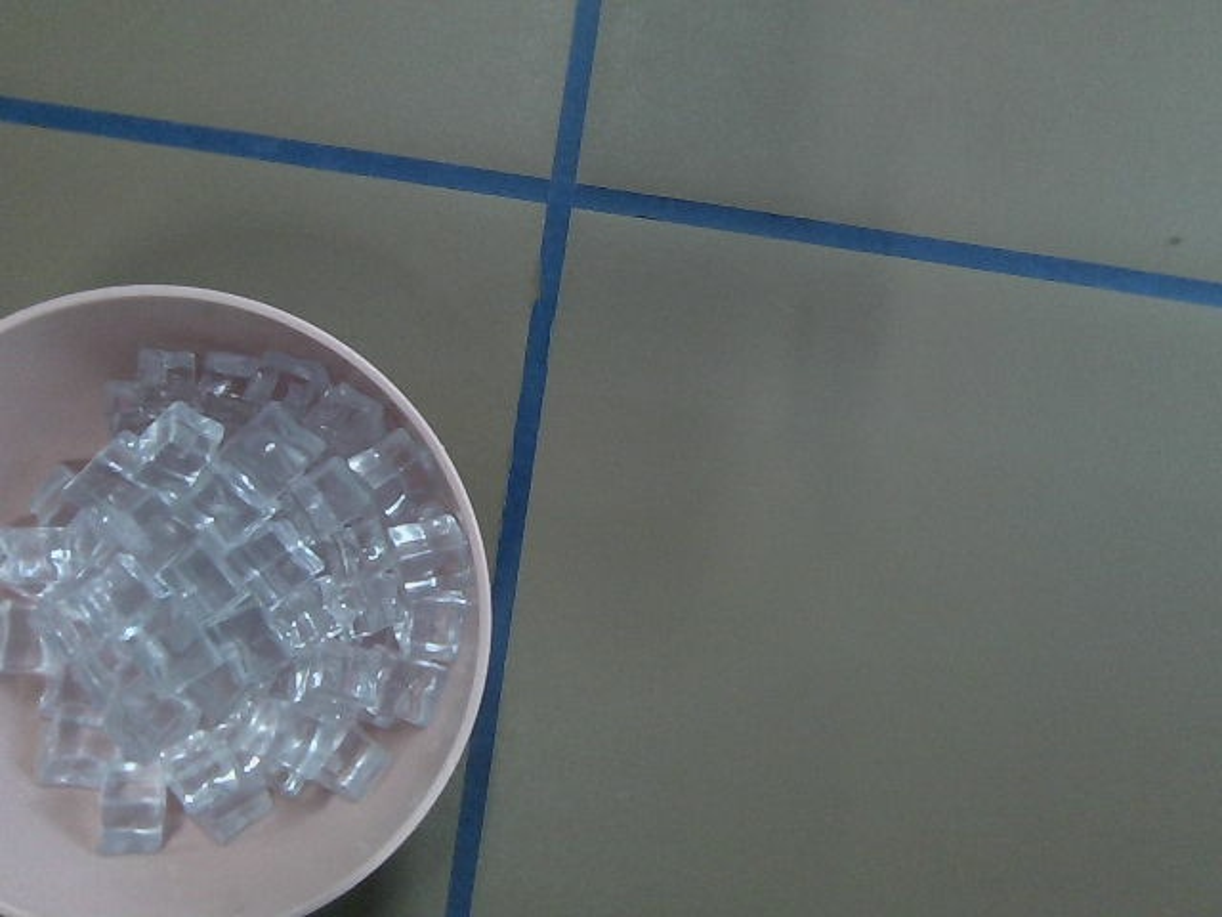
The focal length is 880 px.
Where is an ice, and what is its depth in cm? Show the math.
Location: (134, 788)
Opposite edges: (131, 763), (131, 853)
Span in pixels = 853 - 763 = 90 px
Real span ≈ 3.0 cm
Distance = focal length · real span / span in pixels = 880 · 3.0 / 90 = 29.3 cm
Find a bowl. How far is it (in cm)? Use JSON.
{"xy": [73, 342], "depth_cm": 28.5}
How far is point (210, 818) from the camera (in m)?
0.312
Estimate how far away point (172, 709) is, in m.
0.312
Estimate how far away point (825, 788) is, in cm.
37.4
